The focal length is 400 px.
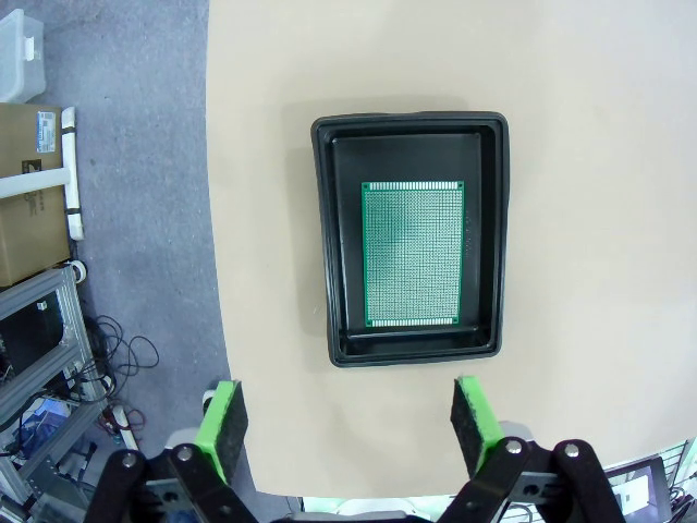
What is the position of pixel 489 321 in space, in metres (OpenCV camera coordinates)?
(0.114, 0.045, 0.303)

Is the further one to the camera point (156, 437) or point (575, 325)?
point (156, 437)

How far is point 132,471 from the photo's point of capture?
0.080 meters

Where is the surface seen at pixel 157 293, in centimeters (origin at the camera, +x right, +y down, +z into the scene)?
(-67.4, 9.4, 127.5)

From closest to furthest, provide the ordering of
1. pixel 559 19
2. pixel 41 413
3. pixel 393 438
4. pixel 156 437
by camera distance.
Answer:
pixel 559 19
pixel 393 438
pixel 41 413
pixel 156 437

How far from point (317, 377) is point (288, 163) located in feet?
0.618

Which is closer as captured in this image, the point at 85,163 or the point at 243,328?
the point at 243,328

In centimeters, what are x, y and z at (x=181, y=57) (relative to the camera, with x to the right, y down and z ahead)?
(-51.8, -64.9, 102.2)

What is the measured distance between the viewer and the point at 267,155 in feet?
0.957

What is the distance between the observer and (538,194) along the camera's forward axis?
0.294 meters

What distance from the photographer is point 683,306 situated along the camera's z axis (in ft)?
1.045

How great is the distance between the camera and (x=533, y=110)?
0.899 ft

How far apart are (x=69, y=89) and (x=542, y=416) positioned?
5.218ft

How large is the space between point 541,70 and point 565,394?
12.26 inches

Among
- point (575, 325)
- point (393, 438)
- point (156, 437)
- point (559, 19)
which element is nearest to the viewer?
point (559, 19)

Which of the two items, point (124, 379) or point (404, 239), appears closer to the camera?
point (404, 239)

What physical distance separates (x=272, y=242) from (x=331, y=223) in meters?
0.059

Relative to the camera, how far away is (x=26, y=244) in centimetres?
97.4

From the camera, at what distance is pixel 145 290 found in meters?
1.274

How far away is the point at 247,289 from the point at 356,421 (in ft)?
0.539

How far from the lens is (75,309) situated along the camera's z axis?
118.4 cm

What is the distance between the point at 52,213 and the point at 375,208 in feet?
4.397

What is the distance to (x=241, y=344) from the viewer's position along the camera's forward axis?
1.117 ft
